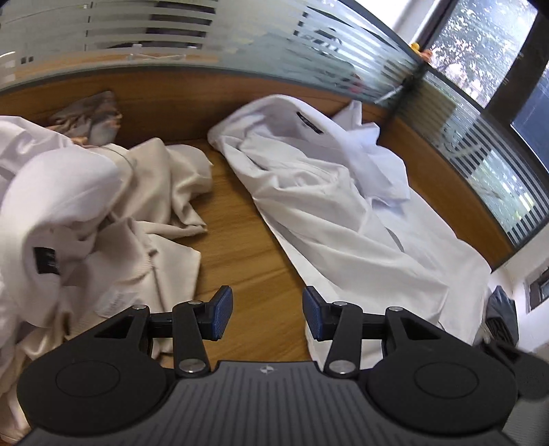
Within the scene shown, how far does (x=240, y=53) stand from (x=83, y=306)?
1.338 feet

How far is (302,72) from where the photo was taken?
1.452 ft

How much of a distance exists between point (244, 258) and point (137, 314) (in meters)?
0.224

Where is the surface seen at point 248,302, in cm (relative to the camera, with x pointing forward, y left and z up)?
(26.8, 2.4, -8.2)

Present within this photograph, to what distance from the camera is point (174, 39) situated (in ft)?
0.873

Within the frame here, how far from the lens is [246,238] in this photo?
0.324 m

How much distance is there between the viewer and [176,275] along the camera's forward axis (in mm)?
232

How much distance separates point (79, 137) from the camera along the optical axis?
0.768 feet

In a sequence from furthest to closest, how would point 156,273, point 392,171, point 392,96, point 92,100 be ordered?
point 392,96, point 392,171, point 92,100, point 156,273

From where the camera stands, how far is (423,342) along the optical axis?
0.208 feet

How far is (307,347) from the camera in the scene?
0.254m

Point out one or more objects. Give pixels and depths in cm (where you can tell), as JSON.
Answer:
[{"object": "striped glass partition", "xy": [240, 41]}, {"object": "wooden worktop", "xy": [240, 247], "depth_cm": 31.2}]

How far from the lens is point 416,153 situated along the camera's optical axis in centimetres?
68.8

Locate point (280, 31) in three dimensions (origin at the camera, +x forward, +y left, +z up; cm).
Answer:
(33.8, -1.9, 33.5)

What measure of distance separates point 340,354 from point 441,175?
0.792 meters

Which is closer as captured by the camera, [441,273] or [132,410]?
[132,410]

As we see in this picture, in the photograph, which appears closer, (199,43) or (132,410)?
(132,410)

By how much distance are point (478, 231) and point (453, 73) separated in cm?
120.6
